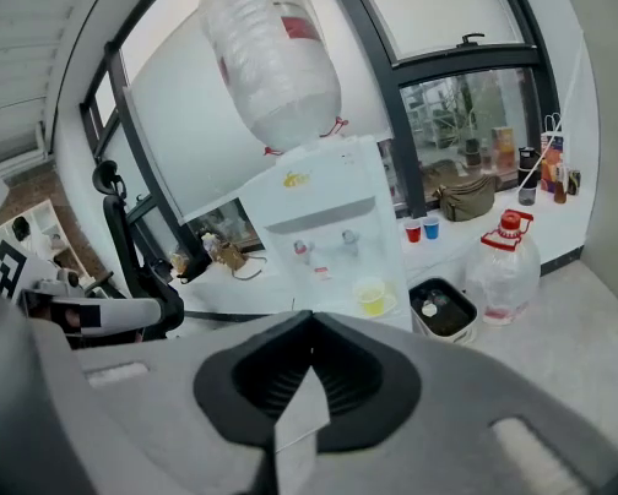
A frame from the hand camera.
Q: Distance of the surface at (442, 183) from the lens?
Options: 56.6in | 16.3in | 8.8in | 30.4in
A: 30.4in
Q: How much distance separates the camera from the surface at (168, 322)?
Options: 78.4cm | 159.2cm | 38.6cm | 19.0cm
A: 78.4cm
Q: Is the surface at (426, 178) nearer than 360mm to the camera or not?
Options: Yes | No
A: No
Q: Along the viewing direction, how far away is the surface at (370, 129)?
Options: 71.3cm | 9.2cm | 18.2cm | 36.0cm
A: 71.3cm
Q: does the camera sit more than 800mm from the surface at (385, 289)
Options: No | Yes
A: No
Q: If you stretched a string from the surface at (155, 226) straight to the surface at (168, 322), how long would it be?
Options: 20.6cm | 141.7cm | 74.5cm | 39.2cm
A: 141.7cm
